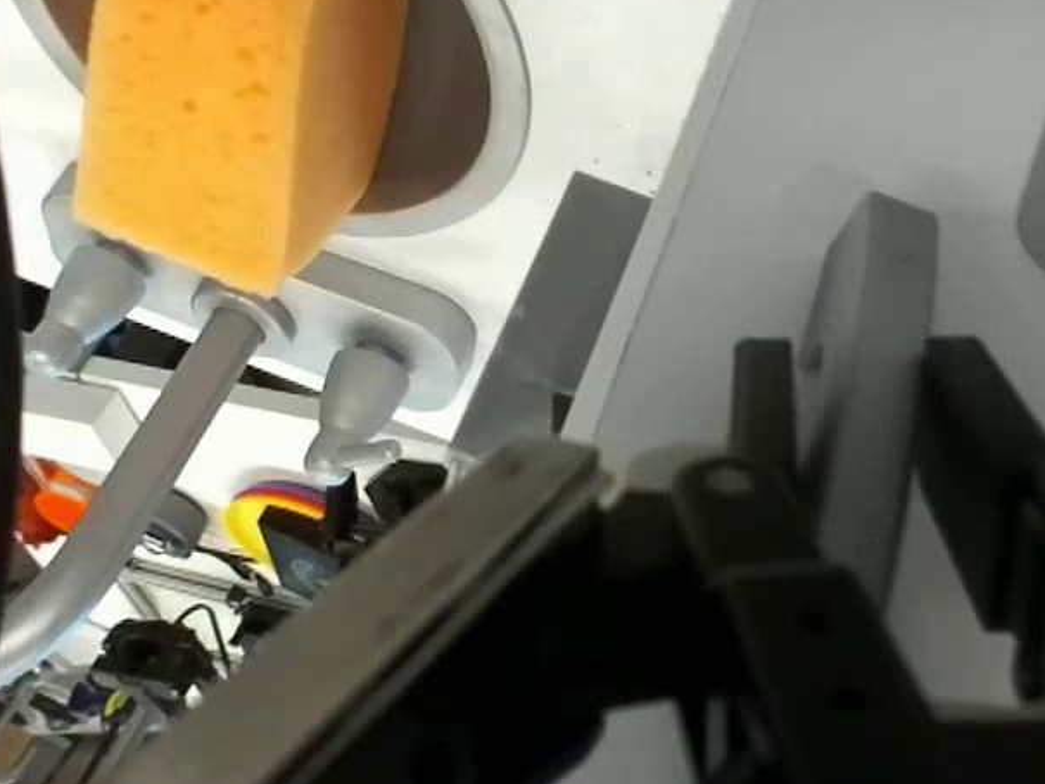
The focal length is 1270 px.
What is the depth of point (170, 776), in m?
0.085
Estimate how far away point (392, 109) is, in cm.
37.2
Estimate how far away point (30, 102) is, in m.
0.420
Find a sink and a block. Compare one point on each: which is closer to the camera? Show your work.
Sink: pixel (512, 107), depth ~ 35.3 cm
Block: pixel (215, 54), depth ~ 30.5 cm
Compare the depths: 30.5 < 35.3
Answer: block
